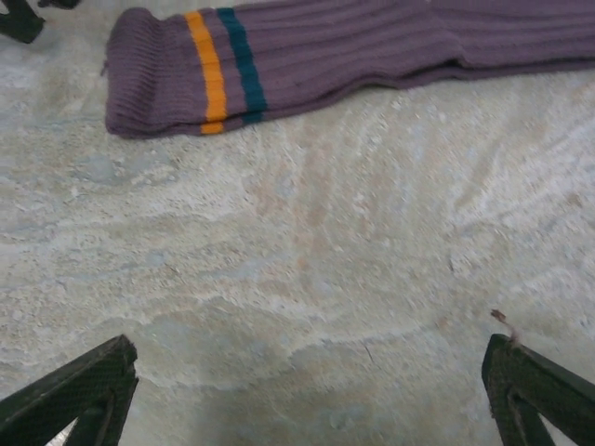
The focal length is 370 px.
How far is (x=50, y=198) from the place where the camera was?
0.551ft

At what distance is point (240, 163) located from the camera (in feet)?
0.565

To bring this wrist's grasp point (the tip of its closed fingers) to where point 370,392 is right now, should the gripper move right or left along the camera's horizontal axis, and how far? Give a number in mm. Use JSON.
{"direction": "right", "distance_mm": 22}

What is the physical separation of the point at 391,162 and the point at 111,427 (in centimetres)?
14.3

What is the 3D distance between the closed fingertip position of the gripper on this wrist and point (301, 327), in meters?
0.041

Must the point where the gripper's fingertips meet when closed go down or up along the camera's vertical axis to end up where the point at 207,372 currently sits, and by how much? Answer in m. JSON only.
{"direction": "down", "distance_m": 0.019}

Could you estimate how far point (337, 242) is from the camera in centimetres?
15.2

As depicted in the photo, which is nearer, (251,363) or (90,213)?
(251,363)

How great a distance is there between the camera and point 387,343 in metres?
0.132

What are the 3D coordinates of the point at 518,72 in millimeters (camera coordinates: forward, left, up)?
(191, -115, 80)

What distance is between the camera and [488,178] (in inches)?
6.41

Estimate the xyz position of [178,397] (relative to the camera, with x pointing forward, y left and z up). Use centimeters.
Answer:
(12.6, 4.3, -6.1)

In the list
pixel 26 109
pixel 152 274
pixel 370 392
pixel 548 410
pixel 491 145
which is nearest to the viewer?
pixel 548 410

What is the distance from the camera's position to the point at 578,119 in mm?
176

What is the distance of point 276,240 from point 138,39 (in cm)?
14.2

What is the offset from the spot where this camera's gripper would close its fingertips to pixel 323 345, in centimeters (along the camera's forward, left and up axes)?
(3.8, -0.6, -1.0)

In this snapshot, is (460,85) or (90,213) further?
(460,85)

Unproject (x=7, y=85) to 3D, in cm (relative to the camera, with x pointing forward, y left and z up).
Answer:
(20.6, 16.8, 7.9)

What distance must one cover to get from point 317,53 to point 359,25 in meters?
0.031

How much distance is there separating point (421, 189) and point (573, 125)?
86 mm

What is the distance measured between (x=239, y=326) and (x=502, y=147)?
0.144 m

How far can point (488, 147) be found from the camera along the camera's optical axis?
0.171 meters

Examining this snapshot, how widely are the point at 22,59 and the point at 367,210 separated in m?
0.224

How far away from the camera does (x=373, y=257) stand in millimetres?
148

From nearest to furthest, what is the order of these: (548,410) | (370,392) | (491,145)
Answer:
(548,410) < (370,392) < (491,145)

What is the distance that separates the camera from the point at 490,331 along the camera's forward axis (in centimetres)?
13.2

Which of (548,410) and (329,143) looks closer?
(548,410)
